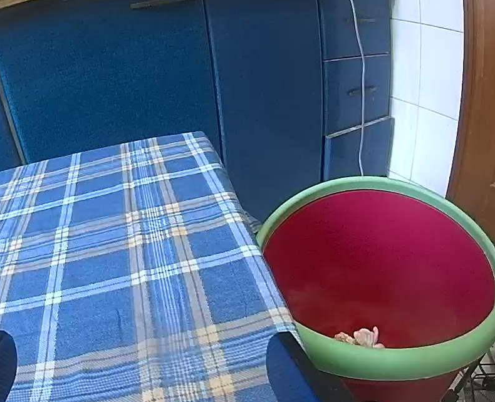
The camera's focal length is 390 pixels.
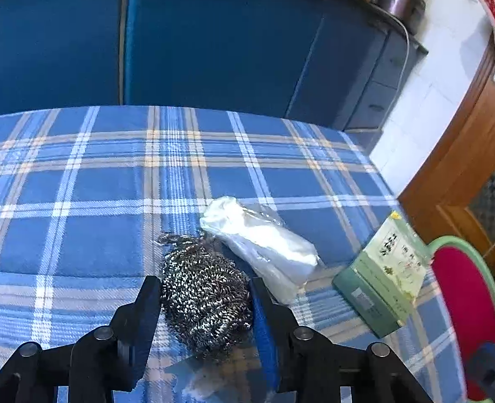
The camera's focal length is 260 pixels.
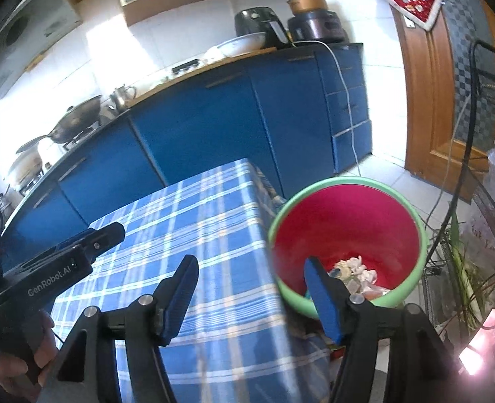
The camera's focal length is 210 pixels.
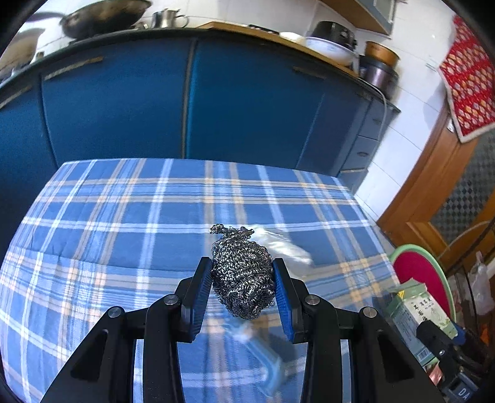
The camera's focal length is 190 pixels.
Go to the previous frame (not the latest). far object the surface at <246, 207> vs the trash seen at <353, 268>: the trash seen at <353, 268>
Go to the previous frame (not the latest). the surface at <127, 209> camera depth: 50.5 cm
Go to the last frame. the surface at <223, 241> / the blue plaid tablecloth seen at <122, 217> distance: 14.8 cm
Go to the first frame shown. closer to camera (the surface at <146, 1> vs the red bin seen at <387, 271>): the red bin seen at <387, 271>
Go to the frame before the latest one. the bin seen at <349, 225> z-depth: 36.9 cm
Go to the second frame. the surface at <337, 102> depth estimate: 82.8 cm
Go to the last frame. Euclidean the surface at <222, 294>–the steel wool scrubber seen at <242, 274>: 1.9 cm
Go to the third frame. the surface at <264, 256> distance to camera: 24.6 cm
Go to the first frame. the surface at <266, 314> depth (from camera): 23.3 cm
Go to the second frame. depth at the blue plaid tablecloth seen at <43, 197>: 14.5 cm
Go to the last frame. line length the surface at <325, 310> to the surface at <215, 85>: 49.9 cm
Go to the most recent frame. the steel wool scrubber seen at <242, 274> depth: 10.2 cm
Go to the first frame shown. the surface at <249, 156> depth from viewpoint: 102.2 cm
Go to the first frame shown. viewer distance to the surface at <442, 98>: 118.1 cm
